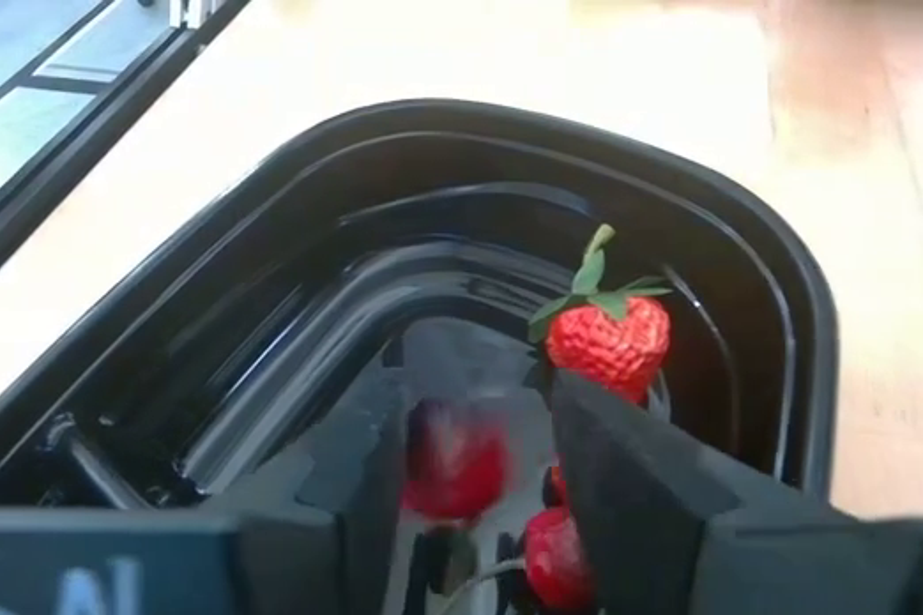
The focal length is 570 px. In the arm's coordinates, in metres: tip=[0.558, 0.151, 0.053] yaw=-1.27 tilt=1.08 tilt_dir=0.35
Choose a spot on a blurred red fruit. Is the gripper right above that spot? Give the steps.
Blurred red fruit: at (451, 462)
Going straight down, the gripper lands at: (483, 522)
Gap right in the picture ≈ -0.008 m
Gap up in the picture ≈ 0.017 m
Picture right, in the arm's axes = (cos(yaw), sin(yaw)) = (cos(-1.27), sin(-1.27)) = (0.296, -0.955)
Picture up, in the arm's axes = (-sin(yaw), cos(yaw)) = (0.955, 0.296)
Move = gap right × picture right + gap up × picture up = -0.008 × (0.296, -0.955) + 0.017 × (0.955, 0.296) = (0.014, 0.013) m
New position = tip + move = (0.558, 0.151) + (0.014, 0.013) = (0.572, 0.164) m
Length of the move = √(0.014² + 0.013²) = 0.019 m
Lined up (within 0.02 m)? 0.019 < 0.02, so yes
